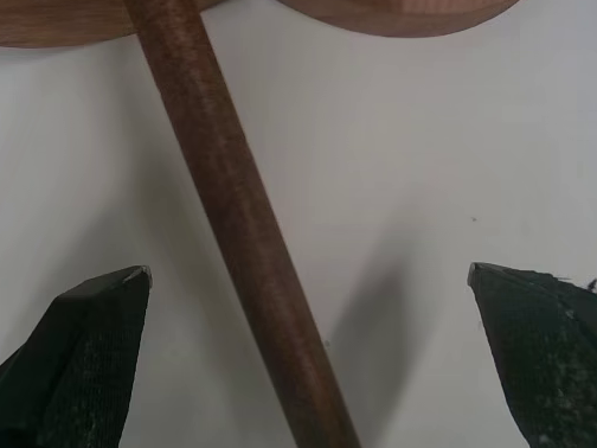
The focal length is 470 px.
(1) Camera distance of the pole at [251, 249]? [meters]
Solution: 0.084
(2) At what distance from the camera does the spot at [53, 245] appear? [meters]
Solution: 0.119
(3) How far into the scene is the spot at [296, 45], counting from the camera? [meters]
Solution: 0.144
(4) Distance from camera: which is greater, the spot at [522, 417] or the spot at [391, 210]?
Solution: spot at [391, 210]
